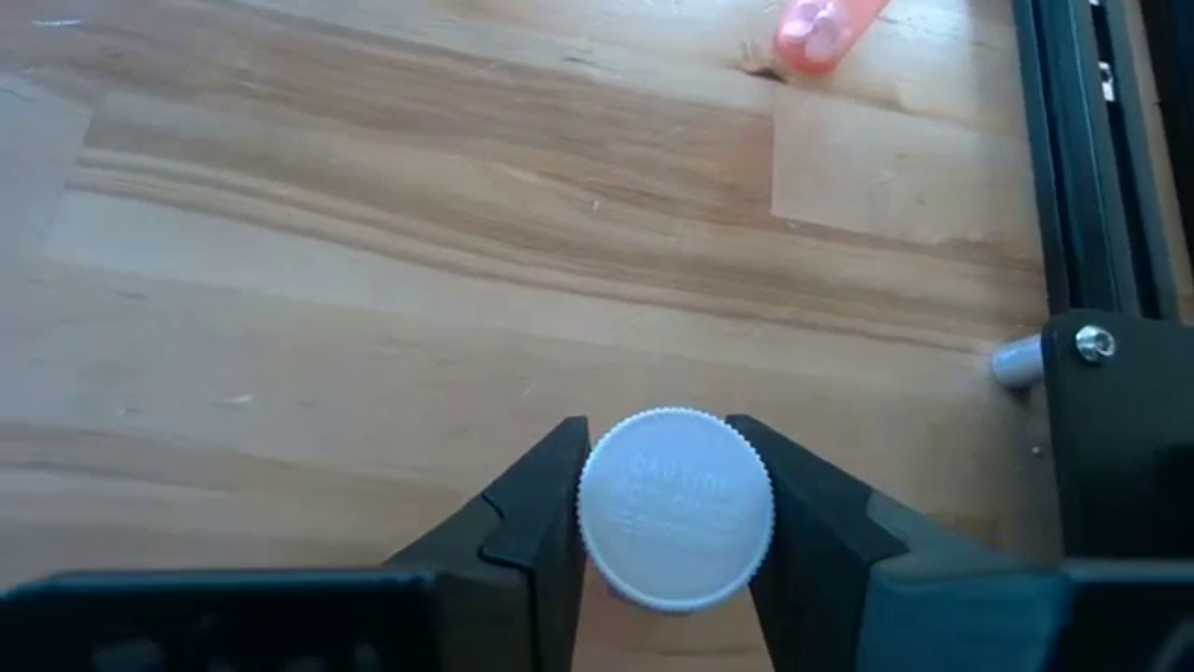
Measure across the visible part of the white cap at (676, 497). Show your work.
Physical size ≈ 2.6 cm
Edge pixels: (676, 407), (676, 611)
Size in pixels = 611 − 407 = 204 px
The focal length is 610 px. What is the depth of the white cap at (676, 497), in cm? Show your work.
Depth = focal length × physical size / size in pixels = 610 × 2.6 / 204 = 7.8 cm
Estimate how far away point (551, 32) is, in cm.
17.3
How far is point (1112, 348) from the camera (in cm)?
14.6
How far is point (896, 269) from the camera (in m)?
0.174
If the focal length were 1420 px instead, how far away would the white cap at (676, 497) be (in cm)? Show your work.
Depth = focal length × physical size / size in pixels = 1420 × 2.6 / 204 = 18.1 cm
